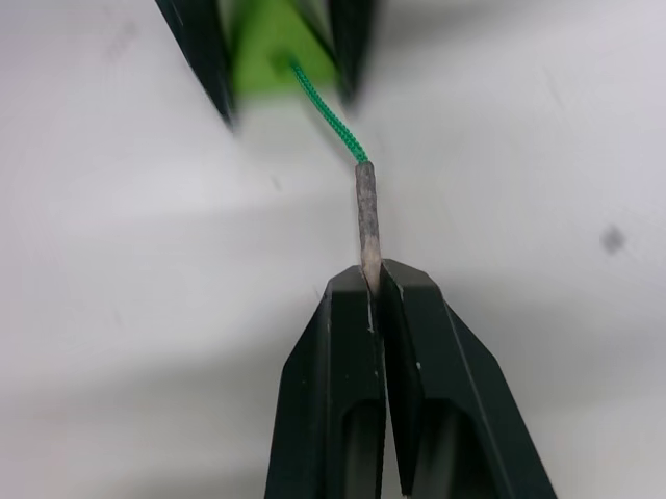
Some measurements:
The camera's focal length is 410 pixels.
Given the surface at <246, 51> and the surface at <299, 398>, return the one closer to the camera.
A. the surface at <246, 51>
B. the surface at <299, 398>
B. the surface at <299, 398>
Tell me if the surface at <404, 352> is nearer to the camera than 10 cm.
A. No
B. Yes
B. Yes
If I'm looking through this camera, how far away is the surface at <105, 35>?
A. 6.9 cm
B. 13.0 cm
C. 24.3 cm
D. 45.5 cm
B. 13.0 cm
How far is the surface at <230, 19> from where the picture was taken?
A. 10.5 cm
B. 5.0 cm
A. 10.5 cm
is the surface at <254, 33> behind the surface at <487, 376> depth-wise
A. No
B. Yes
B. Yes
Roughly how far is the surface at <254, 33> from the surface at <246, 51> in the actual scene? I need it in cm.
0.5 cm
